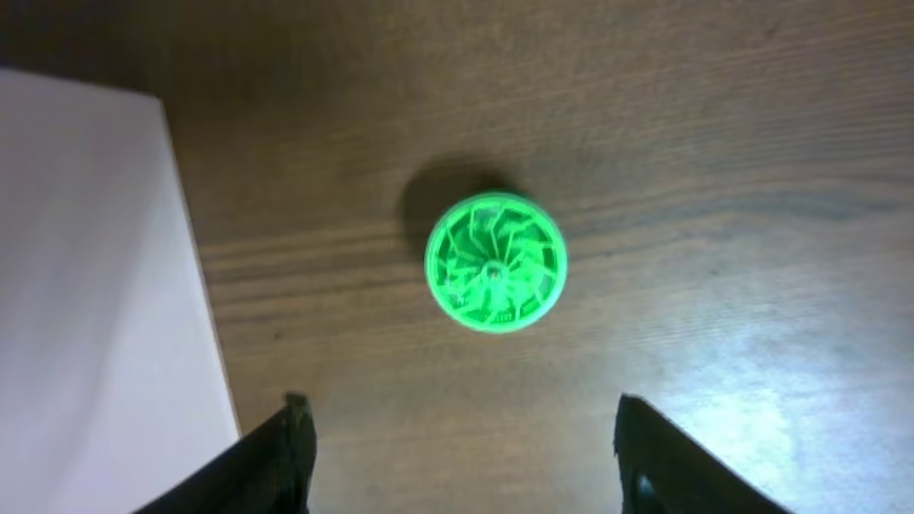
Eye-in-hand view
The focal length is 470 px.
Prompt: please estimate depth for the small green ribbed disc at [496, 254]
Measure in cm. Digits only.
Response: 16.7

Prompt: Find the true width of the small green ribbed disc at [496, 254]. Measure in cm. Digits only.
Response: 5.1

